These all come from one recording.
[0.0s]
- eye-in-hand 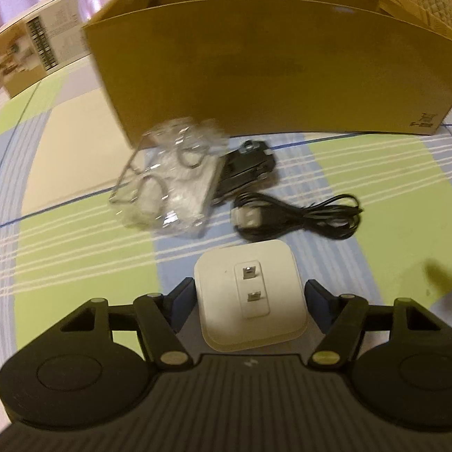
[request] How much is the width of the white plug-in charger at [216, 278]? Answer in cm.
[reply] Around 5.6 cm across.
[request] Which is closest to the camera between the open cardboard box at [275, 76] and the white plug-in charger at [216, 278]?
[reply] Looks like the white plug-in charger.
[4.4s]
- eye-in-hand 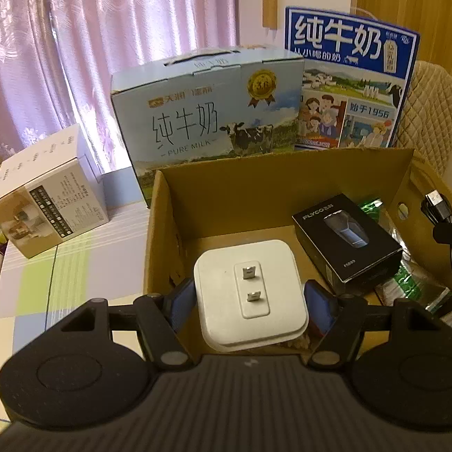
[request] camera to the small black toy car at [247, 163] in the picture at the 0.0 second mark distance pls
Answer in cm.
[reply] 18.6 cm, roughly.
